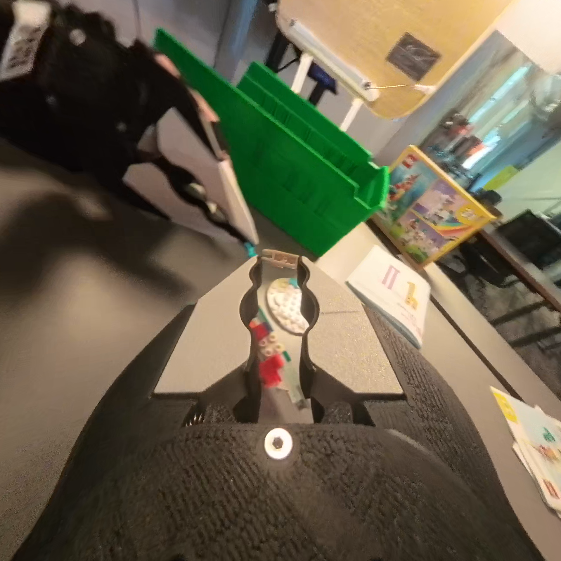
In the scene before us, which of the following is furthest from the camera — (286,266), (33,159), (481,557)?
(33,159)

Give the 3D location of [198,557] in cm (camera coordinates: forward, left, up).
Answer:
(3.7, 1.3, -4.4)

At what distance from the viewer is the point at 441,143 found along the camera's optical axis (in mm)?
4533

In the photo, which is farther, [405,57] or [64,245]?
[405,57]

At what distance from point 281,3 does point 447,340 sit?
2.163 ft

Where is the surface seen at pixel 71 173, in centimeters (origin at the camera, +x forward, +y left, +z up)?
(19.6, 17.4, 8.9)

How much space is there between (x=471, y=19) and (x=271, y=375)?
20.90 inches

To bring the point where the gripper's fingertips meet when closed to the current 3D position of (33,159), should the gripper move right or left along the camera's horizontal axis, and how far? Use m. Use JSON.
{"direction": "left", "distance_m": 0.201}

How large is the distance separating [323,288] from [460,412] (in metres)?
0.060

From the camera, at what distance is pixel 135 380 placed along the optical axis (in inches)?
2.65

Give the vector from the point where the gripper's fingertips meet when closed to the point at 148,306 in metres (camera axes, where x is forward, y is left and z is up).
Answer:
(0.015, 0.094, -0.032)

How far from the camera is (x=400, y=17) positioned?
0.360 m

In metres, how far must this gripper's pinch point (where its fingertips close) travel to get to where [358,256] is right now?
0.265

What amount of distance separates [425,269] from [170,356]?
1.812 ft

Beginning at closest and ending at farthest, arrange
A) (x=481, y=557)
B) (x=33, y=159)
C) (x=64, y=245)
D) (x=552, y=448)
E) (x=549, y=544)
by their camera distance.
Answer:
(x=481, y=557), (x=64, y=245), (x=33, y=159), (x=549, y=544), (x=552, y=448)

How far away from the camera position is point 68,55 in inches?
5.27

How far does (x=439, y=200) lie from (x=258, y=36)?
102.58 inches

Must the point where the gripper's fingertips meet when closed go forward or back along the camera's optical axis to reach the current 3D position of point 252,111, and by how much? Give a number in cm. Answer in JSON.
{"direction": "forward", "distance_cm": 8.2}

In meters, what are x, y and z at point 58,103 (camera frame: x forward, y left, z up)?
(0.145, 0.137, 0.109)

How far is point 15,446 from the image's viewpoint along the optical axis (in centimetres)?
10.4

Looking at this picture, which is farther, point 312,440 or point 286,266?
point 286,266

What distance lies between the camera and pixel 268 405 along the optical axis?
0.555ft

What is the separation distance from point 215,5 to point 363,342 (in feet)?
10.161

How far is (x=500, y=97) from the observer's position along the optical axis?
176.34 inches

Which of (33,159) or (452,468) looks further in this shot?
(33,159)

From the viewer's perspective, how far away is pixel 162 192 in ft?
0.562

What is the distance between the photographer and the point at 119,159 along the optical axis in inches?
6.35
